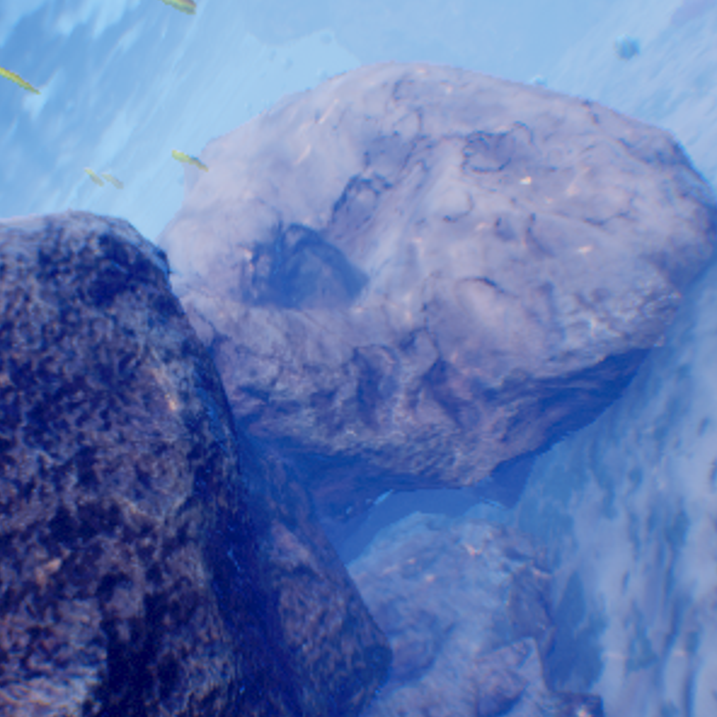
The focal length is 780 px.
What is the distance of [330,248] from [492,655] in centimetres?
544

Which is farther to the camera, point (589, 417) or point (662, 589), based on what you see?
point (589, 417)

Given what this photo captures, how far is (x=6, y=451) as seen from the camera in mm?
4292

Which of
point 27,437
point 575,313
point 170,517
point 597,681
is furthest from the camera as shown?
point 575,313

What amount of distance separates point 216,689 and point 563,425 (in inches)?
230

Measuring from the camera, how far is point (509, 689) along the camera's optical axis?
26.1 ft

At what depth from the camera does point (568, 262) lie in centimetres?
879

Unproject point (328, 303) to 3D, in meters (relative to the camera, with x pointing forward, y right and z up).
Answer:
(10.99, -0.50, 0.71)

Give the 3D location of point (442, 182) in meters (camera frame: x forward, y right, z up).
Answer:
(9.47, 0.88, 1.97)

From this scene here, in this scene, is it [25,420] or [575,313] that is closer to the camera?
[25,420]

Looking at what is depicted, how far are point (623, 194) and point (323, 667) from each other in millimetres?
6057

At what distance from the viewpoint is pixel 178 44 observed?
34340 millimetres

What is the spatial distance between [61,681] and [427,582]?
6444 millimetres

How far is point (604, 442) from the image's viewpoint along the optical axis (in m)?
8.74

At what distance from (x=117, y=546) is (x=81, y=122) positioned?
1063 inches

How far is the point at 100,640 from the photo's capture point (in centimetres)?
395

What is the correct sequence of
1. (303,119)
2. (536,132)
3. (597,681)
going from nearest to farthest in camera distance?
(597,681) < (536,132) < (303,119)

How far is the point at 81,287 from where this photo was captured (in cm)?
534

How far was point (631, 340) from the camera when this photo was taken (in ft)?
27.2

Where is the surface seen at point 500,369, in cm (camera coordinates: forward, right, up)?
(882, 147, -17)

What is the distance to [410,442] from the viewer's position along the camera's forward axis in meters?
8.49

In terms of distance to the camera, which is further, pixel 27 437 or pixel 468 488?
pixel 468 488

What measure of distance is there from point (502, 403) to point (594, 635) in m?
2.52
